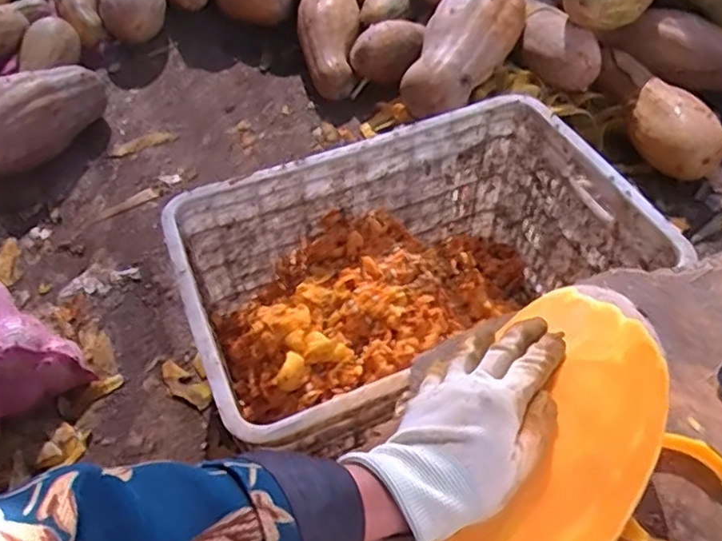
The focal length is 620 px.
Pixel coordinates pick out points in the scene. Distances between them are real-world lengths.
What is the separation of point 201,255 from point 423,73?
1.898 ft

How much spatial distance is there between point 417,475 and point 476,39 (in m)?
0.998

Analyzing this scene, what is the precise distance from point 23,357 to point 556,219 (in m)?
0.745

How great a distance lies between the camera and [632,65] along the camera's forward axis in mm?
1207

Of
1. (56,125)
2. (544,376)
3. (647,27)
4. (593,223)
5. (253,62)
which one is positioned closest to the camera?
(544,376)

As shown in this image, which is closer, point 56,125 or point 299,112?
point 56,125

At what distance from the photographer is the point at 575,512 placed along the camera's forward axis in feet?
1.283

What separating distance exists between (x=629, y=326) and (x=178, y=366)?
662 millimetres

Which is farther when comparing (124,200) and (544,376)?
(124,200)

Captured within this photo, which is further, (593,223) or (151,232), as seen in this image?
(151,232)

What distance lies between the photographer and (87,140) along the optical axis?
1144mm

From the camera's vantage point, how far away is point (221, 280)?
2.824 ft

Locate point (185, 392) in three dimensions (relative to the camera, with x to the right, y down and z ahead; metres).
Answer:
(-0.253, 0.175, 0.881)

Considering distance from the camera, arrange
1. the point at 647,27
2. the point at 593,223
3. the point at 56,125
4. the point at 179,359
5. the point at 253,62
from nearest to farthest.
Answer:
the point at 593,223
the point at 179,359
the point at 56,125
the point at 647,27
the point at 253,62

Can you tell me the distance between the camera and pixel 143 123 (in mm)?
1209

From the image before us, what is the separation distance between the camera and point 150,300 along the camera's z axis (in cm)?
98.9

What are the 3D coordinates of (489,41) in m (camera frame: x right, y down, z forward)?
(0.238, -0.425, 1.179)

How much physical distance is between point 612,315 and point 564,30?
2.850ft

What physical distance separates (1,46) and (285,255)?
823 millimetres

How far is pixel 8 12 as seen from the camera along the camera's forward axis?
1.221 metres

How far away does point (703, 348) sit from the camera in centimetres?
58.8

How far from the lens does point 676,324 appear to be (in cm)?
60.3

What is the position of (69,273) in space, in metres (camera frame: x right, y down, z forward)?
(-0.497, 0.005, 1.034)
